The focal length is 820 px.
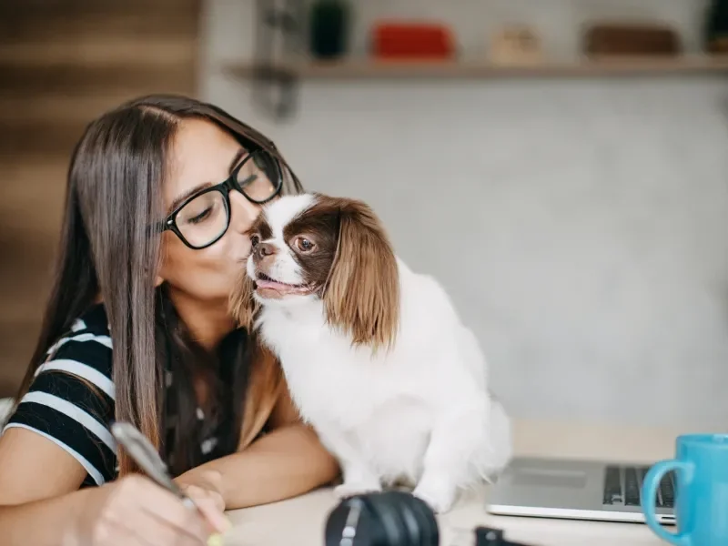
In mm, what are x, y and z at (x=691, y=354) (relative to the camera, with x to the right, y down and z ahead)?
(1053, 262, 2625)

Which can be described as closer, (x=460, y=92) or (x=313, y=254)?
(x=313, y=254)

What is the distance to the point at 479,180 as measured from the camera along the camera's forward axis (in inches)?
108

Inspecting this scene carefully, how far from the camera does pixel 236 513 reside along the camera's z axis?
3.02 feet

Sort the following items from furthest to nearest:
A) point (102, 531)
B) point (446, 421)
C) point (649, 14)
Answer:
point (649, 14)
point (446, 421)
point (102, 531)

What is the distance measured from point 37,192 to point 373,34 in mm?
1327

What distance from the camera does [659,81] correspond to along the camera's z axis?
2.62 metres

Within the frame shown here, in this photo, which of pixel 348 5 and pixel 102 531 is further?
pixel 348 5

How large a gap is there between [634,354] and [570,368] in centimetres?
21

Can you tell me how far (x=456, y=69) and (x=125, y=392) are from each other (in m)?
1.87

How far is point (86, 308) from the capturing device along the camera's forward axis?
1111 mm

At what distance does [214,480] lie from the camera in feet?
3.00

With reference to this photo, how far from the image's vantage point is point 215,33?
288 centimetres

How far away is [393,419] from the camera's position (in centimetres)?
98

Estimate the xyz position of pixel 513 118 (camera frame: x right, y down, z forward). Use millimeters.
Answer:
(497, -512, 2724)

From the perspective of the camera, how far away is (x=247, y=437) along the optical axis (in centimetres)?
110

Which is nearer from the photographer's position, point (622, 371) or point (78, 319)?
point (78, 319)

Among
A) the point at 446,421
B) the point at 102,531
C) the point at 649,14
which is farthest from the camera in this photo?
the point at 649,14

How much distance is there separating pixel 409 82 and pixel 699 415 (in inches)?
57.1

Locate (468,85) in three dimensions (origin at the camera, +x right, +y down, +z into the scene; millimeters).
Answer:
(349, -629, 2751)

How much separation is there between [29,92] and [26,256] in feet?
1.91

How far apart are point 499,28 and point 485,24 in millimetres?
92

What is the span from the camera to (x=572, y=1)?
267cm
